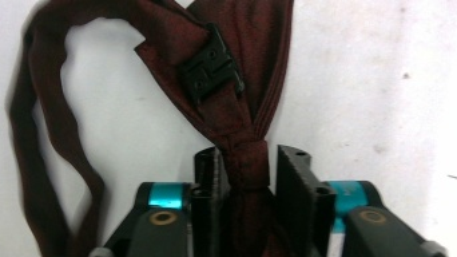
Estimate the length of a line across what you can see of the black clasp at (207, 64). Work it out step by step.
Physical size: about 1.8 cm
Edge pixels: (179, 76), (231, 55)
Size in pixels = sqrt((231 - 179)^2 + (76 - 55)^2) = 56 px
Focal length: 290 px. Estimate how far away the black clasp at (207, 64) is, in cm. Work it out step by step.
Depth = focal length * physical size / size in pixels = 290 * 1.8 / 56 = 9.3 cm
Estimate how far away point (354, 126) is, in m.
0.117
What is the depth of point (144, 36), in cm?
9.5
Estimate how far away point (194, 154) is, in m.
0.096
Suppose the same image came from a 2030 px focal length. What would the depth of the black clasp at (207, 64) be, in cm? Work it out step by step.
Depth = focal length * physical size / size in pixels = 2030 * 1.8 / 56 = 65.2 cm
